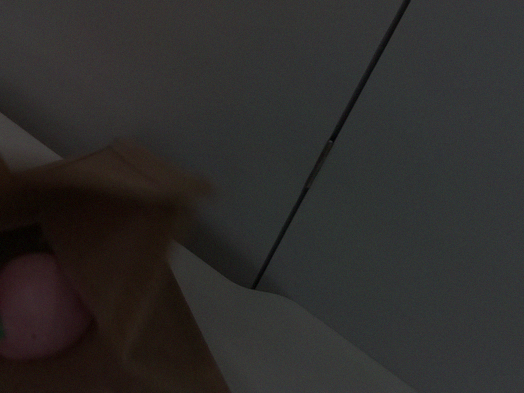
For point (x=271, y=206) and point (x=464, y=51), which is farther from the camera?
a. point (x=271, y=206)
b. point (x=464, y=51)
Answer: a
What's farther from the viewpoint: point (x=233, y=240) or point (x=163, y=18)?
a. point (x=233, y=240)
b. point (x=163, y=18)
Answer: a
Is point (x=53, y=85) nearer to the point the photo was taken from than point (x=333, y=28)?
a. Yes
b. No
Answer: b
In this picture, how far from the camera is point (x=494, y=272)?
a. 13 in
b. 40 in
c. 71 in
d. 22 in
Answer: a
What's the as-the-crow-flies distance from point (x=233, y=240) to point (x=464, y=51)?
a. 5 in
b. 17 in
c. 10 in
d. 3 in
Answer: c
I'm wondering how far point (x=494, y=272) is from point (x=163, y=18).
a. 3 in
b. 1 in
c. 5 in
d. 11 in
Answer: d
